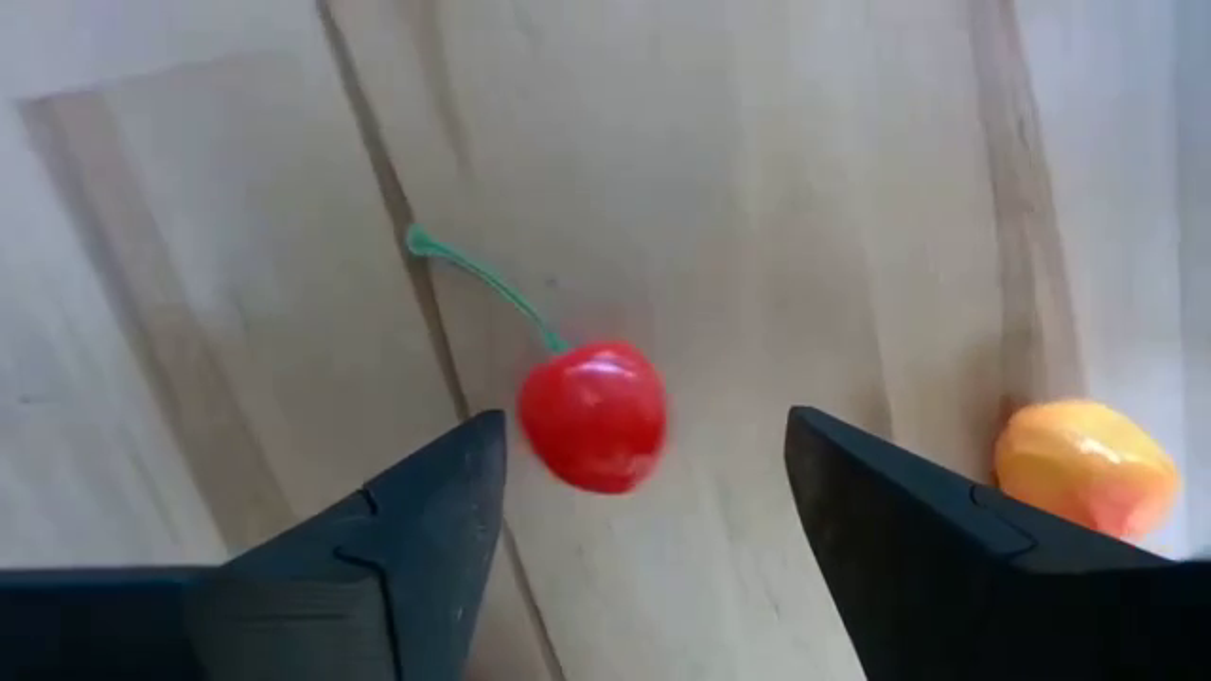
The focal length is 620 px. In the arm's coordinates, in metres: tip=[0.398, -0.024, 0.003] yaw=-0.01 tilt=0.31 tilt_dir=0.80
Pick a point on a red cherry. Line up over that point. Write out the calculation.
Red cherry: pixel (591, 417)
Going straight down, the gripper lands at: (660, 442)
Gap right in the picture: about -0.013 m
Gap up in the picture: about 0.007 m
Picture right, in the arm's axes = (cos(yaw), sin(yaw)) = (cos(-0.01), sin(-0.01)) = (1.000, -0.010)
Picture up, in the arm's axes = (-sin(yaw), cos(yaw)) = (0.010, 1.000)
Move = gap right * picture right + gap up * picture up = -0.013 * (1.000, -0.010) + 0.007 * (0.010, 1.000) = (-0.013, 0.007) m
Target = tip + move = (0.398, -0.024) + (-0.013, 0.007) = (0.385, -0.017) m
Length of the move = sqrt((-0.013)^2 + 0.007^2) = 0.015 m
Lined up before moving (within 0.02 m)? 0.015 < 0.02, so yes
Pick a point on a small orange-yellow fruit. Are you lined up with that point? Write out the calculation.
Small orange-yellow fruit: pixel (1085, 464)
Going straight down, the gripper lands at: (660, 442)
Gap right in the picture: about 0.090 m
Gap up in the picture: about -0.008 m
Picture right, in the arm's axes = (cos(yaw), sin(yaw)) = (cos(-0.01), sin(-0.01)) = (1.000, -0.010)
Picture up, in the arm's axes = (-sin(yaw), cos(yaw)) = (0.010, 1.000)
Move = gap right * picture right + gap up * picture up = 0.090 * (1.000, -0.010) + (-0.008) * (0.010, 1.000) = (0.090, -0.009) m
Target = tip + move = (0.398, -0.024) + (0.090, -0.009) = (0.488, -0.033) m
Length of the move = sqrt(0.090^2 + (-0.009)^2) = 0.090 m
Lined up (within 0.02 m)? 0.090 >= 0.02, so no
